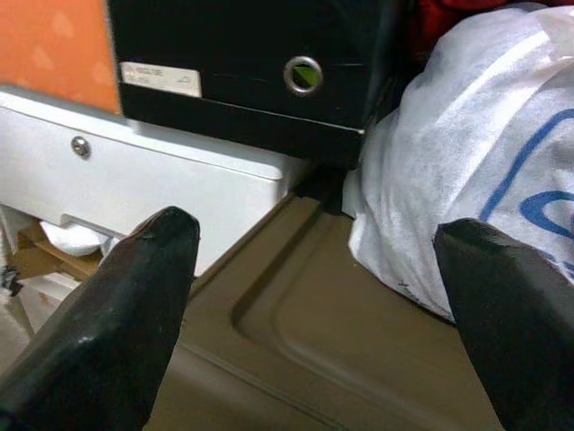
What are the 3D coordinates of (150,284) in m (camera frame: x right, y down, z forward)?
(-0.024, 0.013, 0.066)

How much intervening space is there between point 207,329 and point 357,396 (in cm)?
7.0

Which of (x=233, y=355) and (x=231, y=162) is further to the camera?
(x=231, y=162)

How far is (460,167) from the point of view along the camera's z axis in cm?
18.4

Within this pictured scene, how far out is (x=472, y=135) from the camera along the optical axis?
18.2cm

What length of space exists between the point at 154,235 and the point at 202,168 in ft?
0.824

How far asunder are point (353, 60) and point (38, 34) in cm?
26.2

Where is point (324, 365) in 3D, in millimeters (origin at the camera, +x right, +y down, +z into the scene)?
(17, 68, 165)

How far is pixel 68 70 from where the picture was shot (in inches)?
12.16

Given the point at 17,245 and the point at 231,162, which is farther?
the point at 17,245

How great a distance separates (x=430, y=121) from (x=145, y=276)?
17.2cm

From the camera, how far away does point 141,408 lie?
6.8 cm

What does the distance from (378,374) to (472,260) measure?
0.102 metres

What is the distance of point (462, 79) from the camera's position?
185 millimetres

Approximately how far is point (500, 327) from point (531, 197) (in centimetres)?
13.1

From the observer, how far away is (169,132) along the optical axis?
1.013 feet

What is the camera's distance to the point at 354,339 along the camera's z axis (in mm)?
182

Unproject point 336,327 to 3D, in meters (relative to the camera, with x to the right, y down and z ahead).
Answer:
(0.026, 0.058, 0.187)

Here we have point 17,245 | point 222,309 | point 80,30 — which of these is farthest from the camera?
point 17,245

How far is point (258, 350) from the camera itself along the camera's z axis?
0.162m

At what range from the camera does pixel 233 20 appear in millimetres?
222

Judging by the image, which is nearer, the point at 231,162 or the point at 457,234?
the point at 457,234

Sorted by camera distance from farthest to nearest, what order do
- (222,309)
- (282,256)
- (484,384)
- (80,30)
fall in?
(80,30) → (282,256) → (222,309) → (484,384)
